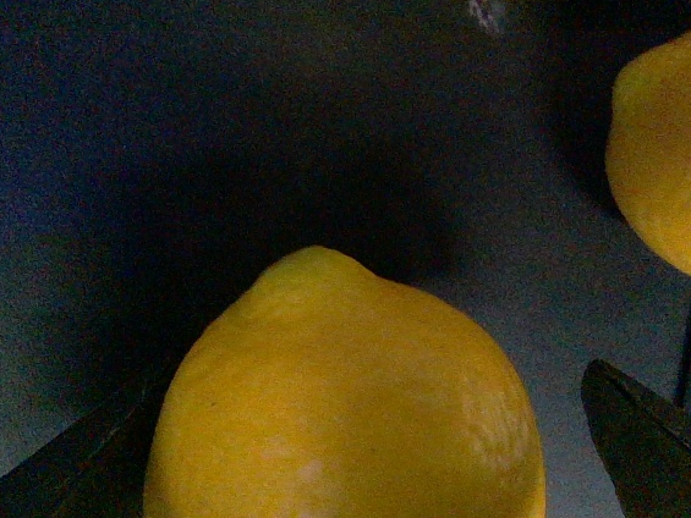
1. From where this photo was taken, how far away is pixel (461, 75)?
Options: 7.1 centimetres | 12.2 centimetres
12.2 centimetres
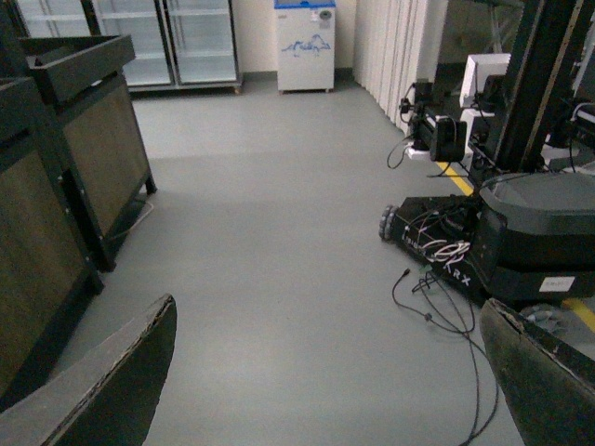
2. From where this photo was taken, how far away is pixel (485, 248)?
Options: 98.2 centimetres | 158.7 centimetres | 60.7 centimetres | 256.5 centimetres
98.2 centimetres
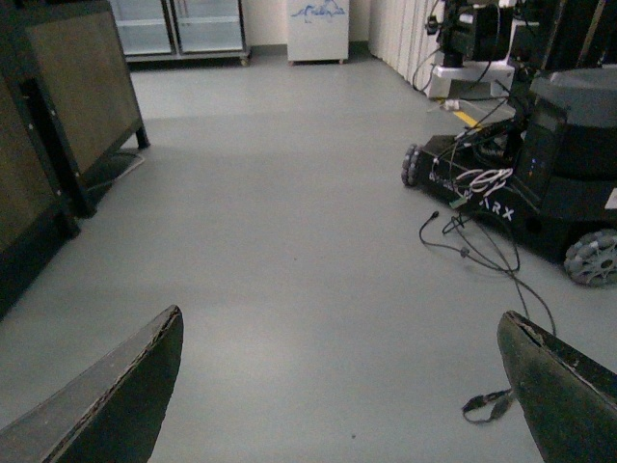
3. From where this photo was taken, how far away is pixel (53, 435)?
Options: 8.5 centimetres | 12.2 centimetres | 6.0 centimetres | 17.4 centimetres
6.0 centimetres
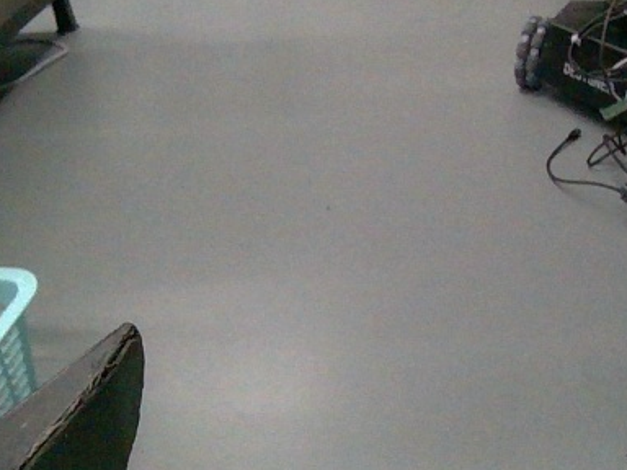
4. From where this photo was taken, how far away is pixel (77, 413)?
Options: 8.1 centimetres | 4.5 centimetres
8.1 centimetres
